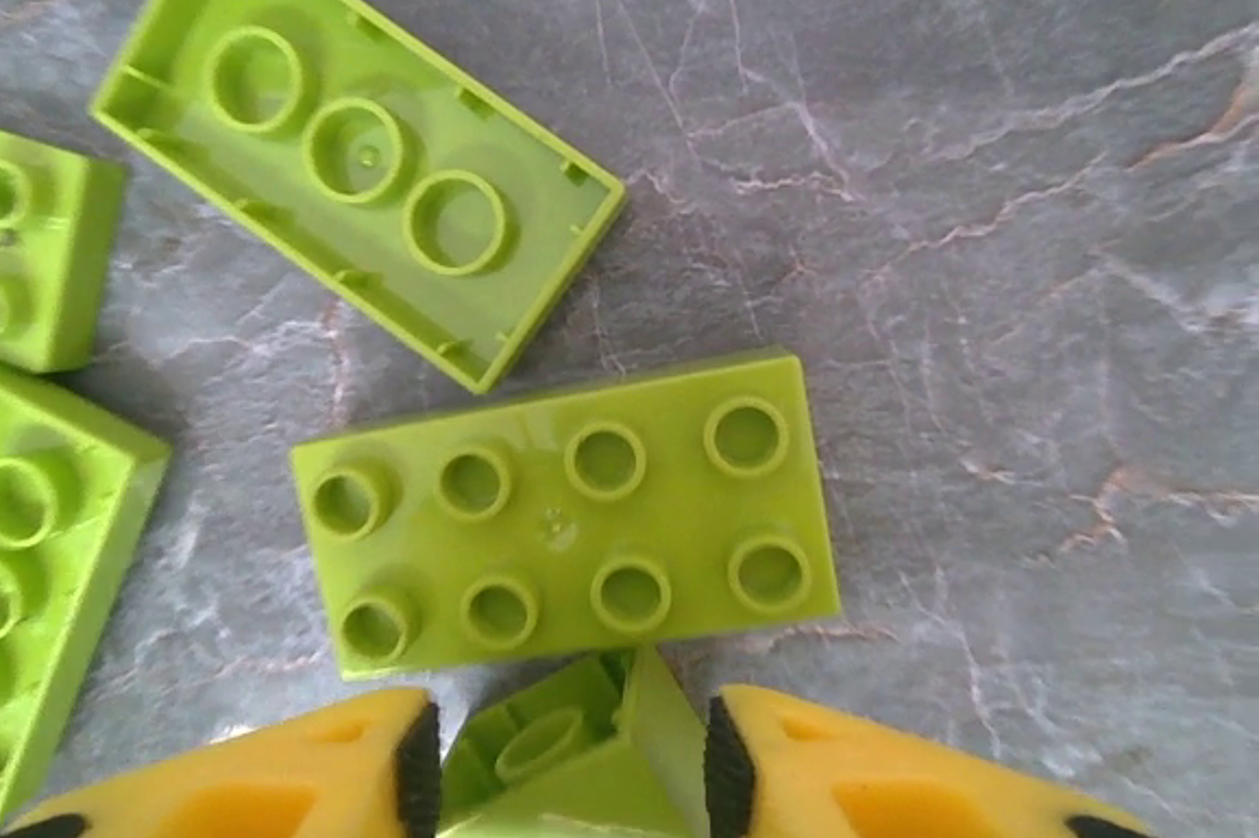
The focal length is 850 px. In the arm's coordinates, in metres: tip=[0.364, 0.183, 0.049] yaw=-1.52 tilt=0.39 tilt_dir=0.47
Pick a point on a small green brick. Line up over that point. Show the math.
Small green brick: at (573, 836)
Where the gripper would land: (588, 682)
Offset right in the image ≈ 0.000 m
Offset up in the image ≈ -0.014 m
Image right, in the arm's axes = (cos(yaw), sin(yaw)) = (cos(-1.52), sin(-1.52)) = (0.051, -0.999)
Image up, in the arm's axes = (-sin(yaw), cos(yaw)) = (0.999, 0.051)
Move = offset right · image right + offset up · image up = 0.000 · (0.051, -0.999) + (-0.014) · (0.999, 0.051) = (-0.014, -0.001) m
New position = tip + move = (0.364, 0.183) + (-0.014, -0.001) = (0.350, 0.182) m
Distance to move = √((-0.014)² + (-0.001)²) = 0.014 m
Lined up already (within 0.02 m)? 0.014 < 0.02, so yes
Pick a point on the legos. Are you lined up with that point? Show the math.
Legos: at (563, 521)
Where the gripper would land: (588, 682)
Offset right in the image ≈ -0.003 m
Offset up in the image ≈ 0.020 m
Image right, in the arm's axes = (cos(yaw), sin(yaw)) = (cos(-1.52), sin(-1.52)) = (0.051, -0.999)
Image up, in the arm's axes = (-sin(yaw), cos(yaw)) = (0.999, 0.051)
Move = offset right · image right + offset up · image up = -0.003 · (0.051, -0.999) + 0.020 · (0.999, 0.051) = (0.020, 0.004) m
New position = tip + move = (0.364, 0.183) + (0.020, 0.004) = (0.384, 0.187) m
Distance to move = √(0.020² + 0.004²) = 0.02040 m
Lined up (within 0.02 m)? 0.02040 ≥ 0.02, so no
